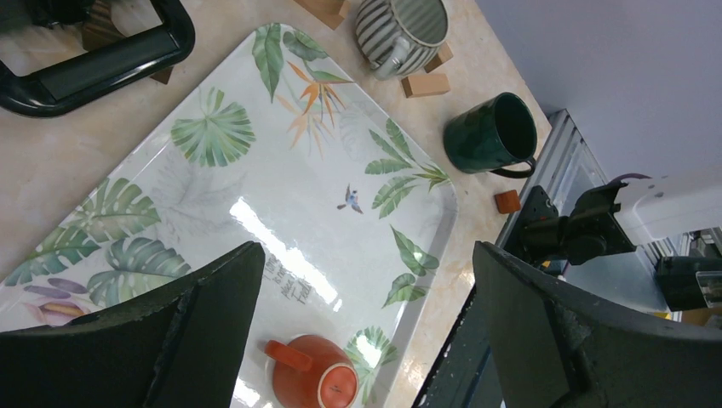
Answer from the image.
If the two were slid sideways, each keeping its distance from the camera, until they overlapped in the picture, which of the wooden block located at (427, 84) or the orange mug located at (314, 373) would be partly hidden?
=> the wooden block
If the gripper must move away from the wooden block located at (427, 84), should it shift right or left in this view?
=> left
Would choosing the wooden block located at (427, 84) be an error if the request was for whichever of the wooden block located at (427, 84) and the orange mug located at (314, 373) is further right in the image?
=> no
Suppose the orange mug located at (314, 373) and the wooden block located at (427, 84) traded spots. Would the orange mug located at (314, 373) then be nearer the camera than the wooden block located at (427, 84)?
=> no
